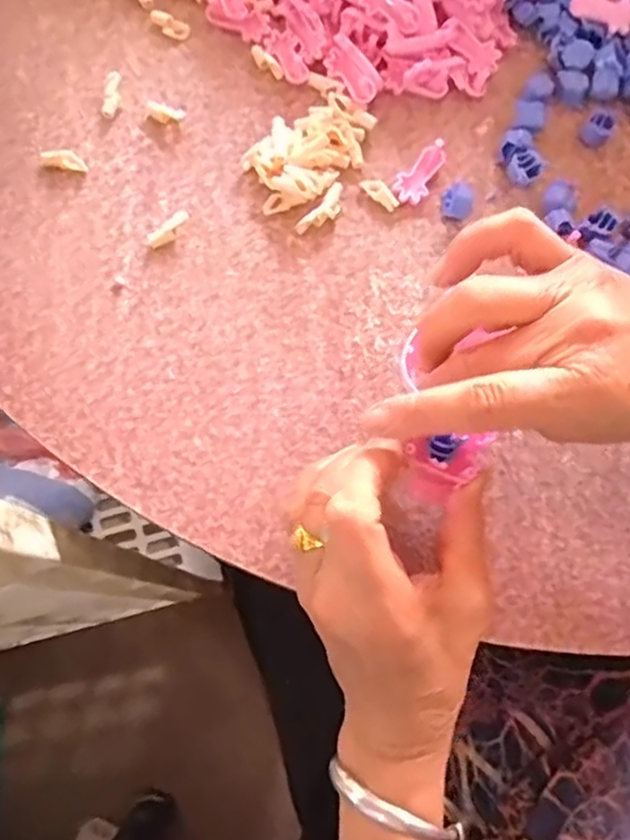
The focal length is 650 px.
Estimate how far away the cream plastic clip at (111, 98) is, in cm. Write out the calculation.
Edges: (116, 71), (108, 119)
Actual span ≈ 2.9 cm
Apparent span = sqrt((116 - 108)^2 + (119 - 71)^2) = 49 px
Distance = focal length * actual span / apparent span = 650 * 2.9 / 49 = 38.5 cm
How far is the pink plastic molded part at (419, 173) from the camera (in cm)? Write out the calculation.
Edges: (392, 190), (444, 141)
Actual span ≈ 4.1 cm
Apparent span = sqrt((444 - 392)^2 + (190 - 141)^2) = 71 px
Distance = focal length * actual span / apparent span = 650 * 4.1 / 71 = 37.5 cm
